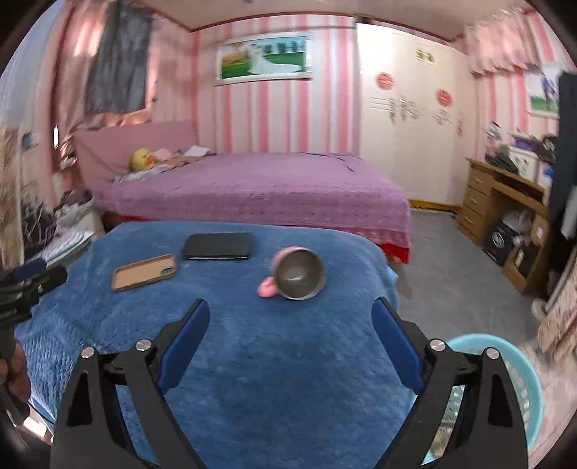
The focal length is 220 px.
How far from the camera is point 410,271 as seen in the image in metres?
1.199

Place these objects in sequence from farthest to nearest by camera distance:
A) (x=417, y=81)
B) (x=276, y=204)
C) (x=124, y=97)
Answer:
(x=417, y=81)
(x=124, y=97)
(x=276, y=204)

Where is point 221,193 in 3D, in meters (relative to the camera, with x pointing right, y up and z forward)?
(-0.335, 0.220, 1.060)

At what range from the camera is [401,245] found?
1.007 m

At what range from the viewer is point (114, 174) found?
142.1 cm

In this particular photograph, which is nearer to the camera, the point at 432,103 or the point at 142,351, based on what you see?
the point at 142,351

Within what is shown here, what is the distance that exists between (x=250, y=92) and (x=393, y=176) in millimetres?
2079

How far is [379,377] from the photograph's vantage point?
0.202 metres

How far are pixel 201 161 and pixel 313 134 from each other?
145.1cm

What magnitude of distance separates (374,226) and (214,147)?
2.641 meters

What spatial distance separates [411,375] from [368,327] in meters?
0.227

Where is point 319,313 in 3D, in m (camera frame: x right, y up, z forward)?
(0.042, -0.107, 0.297)

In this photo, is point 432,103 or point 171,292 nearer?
point 171,292

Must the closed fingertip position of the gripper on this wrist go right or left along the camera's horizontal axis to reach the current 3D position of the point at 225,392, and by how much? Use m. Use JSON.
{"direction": "left", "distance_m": 0.071}

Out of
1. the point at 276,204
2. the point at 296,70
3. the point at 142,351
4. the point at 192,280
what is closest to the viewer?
the point at 142,351

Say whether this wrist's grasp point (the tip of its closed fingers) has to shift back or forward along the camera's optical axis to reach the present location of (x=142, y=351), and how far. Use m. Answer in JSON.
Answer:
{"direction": "back", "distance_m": 0.067}

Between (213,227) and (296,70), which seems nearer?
(213,227)

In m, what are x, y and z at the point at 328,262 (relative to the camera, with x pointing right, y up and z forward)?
(0.073, -0.046, 0.403)

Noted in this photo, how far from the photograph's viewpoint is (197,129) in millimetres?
2732

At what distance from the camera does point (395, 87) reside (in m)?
1.745

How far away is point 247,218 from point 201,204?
26.1 centimetres

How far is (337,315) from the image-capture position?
0.957 feet

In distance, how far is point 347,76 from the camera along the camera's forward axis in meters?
2.224

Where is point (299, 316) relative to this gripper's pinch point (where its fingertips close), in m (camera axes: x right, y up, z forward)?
(0.013, -0.073, 0.167)

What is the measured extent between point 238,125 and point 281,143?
64.3 cm

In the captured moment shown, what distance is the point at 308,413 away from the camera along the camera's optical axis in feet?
0.559

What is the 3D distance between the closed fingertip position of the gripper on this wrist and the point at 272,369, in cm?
14.9
